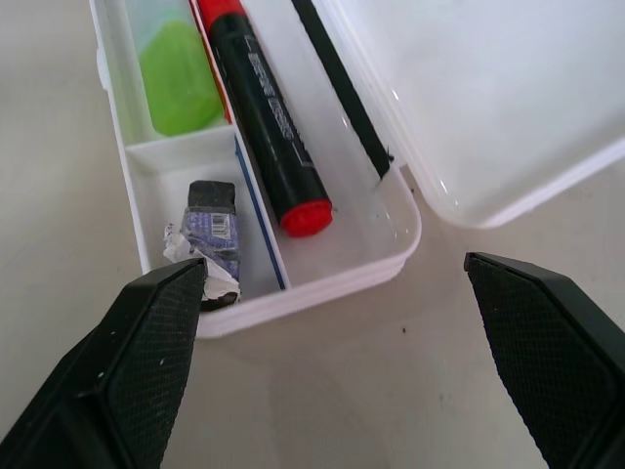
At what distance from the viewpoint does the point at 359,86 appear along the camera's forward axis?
144 mm

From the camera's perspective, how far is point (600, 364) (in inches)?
2.27

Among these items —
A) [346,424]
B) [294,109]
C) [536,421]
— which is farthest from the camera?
[294,109]

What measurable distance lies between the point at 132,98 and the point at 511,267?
14.2 centimetres

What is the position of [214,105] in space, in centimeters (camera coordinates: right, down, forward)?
(-3.2, -4.5, 13.2)

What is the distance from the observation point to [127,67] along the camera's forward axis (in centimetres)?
15.4

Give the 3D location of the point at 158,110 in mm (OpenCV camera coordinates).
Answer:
(-51, -43, 132)

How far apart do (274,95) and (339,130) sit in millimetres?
30

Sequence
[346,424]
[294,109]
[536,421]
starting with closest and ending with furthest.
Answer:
[536,421], [346,424], [294,109]

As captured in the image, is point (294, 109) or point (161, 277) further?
point (294, 109)

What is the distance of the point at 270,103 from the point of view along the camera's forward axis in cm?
13.3

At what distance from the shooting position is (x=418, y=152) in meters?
0.13

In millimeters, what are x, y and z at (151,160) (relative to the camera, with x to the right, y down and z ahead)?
(-53, -25, 130)

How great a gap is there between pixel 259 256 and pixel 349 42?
8.9cm

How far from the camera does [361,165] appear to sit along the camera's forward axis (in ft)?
0.47

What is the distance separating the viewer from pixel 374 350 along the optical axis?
12.0cm

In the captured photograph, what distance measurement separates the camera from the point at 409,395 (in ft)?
0.38

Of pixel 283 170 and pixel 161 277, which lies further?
pixel 283 170

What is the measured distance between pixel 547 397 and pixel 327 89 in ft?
0.43

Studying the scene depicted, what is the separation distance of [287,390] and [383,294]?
0.140ft

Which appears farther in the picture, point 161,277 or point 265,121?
point 265,121

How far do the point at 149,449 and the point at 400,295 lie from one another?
0.09 meters

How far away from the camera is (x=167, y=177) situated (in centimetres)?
13.8
